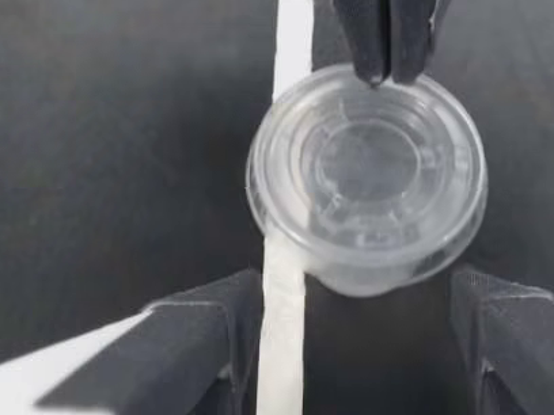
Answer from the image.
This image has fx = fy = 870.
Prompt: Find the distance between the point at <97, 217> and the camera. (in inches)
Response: Roughly 7.6 in from the viewpoint.

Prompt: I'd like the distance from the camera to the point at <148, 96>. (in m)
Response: The point at <148, 96> sits about 0.207 m away.

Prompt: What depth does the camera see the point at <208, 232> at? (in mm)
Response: 191 mm from the camera.

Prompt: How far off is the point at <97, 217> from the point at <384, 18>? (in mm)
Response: Around 81 mm, point to point.

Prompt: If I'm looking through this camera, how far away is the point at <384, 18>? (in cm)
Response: It's roughly 14.9 cm from the lens.

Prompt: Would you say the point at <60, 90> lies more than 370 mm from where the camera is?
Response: no

